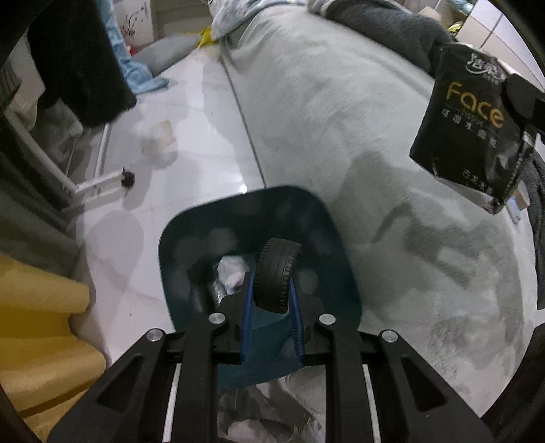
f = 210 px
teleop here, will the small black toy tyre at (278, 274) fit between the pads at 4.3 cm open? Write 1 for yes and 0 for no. 1
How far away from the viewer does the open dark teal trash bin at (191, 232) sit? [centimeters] 27.1 cm
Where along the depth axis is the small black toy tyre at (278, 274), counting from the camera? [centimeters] 11.1 cm
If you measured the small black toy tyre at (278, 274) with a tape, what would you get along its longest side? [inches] 1.7 in
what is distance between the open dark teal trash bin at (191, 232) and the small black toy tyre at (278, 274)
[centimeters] 19.7 cm
